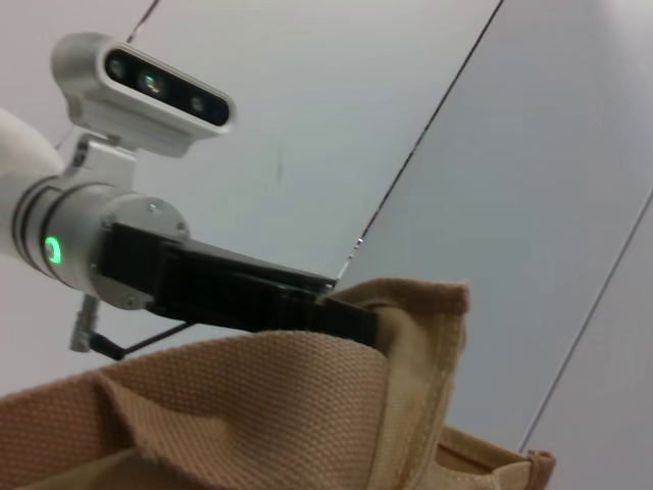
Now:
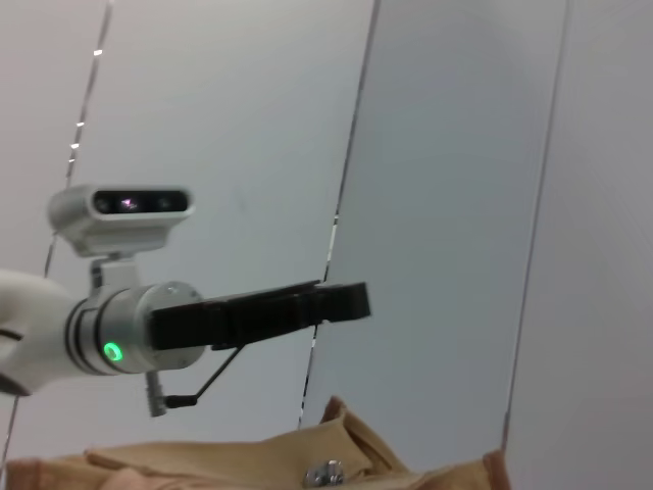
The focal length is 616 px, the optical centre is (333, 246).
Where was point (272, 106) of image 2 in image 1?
[347, 90]
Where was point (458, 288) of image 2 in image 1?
[477, 349]
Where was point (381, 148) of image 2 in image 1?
[443, 174]
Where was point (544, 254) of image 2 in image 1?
[592, 347]
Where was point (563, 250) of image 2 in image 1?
[617, 350]
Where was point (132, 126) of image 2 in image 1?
[196, 52]
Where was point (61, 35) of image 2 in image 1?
out of view
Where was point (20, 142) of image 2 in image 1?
[74, 22]
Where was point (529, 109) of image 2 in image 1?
[627, 184]
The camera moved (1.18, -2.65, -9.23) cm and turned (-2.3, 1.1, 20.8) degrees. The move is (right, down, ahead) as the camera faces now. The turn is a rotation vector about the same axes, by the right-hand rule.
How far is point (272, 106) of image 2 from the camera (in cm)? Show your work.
Match in image 1: (347, 90)
Lens distortion: small
With the camera's turn undone = (347, 90) rotated by (2.3, -1.1, -20.8) degrees = (274, 71)
Shift in y = 71 - 106 = -35 px
Pixels from centre = 71 - 246 = -175 px
Depth = (focal length * move down - pixels from centre * move ahead) / shift = (616 * (-2.65) - (-175) * (-9.23)) / (-35) = (-1632.4 - 1615.25) / (-35) = -3247.65 / (-35) = 92.8 cm
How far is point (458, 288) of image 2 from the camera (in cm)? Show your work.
Match in image 1: (477, 349)
Lens distortion: small
With the camera's turn undone = (477, 349) rotated by (2.3, -1.1, -20.8) degrees = (487, 269)
Shift in x = 487 - 458 = 29 px
Pixels from centre = 487 - 333 = 154 px
Depth = (focal length * move right - pixels from centre * move ahead) / shift = (616 * 1.18 - 154 * (-9.23)) / 29 = (726.88 - (-1421.42)) / 29 = 2148.3 / 29 = 74.1 cm
